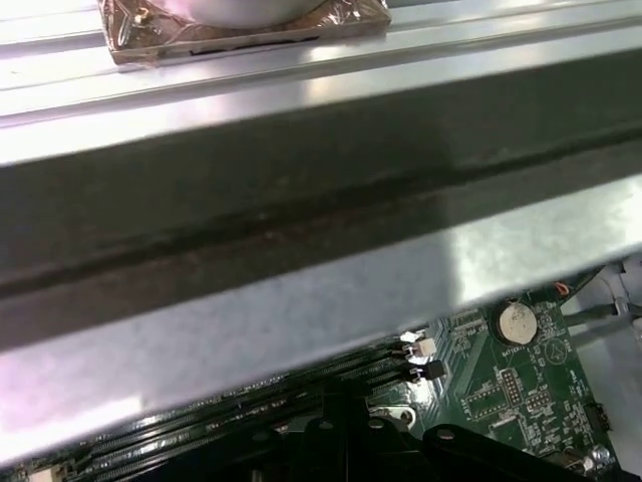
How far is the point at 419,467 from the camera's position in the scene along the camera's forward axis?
0.086 m

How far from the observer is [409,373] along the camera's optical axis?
0.171 m

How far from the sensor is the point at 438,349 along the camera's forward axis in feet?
0.606

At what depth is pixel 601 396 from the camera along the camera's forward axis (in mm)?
210

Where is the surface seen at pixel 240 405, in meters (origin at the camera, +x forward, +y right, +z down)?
(0.164, -0.032, 0.066)

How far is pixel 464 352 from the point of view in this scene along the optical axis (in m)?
0.187

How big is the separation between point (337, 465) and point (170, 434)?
94mm

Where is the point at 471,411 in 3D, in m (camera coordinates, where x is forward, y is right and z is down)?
(0.182, 0.071, 0.076)

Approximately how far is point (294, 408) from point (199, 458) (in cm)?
7.6

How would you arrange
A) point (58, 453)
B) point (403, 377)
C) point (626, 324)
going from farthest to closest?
point (626, 324)
point (403, 377)
point (58, 453)

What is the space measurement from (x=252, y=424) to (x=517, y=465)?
10.5 centimetres

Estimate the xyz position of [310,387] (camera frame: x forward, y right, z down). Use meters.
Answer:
(0.170, -0.004, 0.061)

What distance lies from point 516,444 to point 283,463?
0.132 metres

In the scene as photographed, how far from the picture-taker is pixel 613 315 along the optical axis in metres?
0.222

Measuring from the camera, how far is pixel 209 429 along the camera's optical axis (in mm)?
161

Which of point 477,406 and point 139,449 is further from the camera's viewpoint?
point 477,406

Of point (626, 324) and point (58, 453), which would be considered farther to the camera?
point (626, 324)

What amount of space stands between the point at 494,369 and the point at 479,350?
0.011 meters

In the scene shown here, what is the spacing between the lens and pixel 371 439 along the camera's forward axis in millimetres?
103

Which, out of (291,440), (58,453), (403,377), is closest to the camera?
(291,440)

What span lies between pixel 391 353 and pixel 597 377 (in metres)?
0.126

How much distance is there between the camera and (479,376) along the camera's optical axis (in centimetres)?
18.6
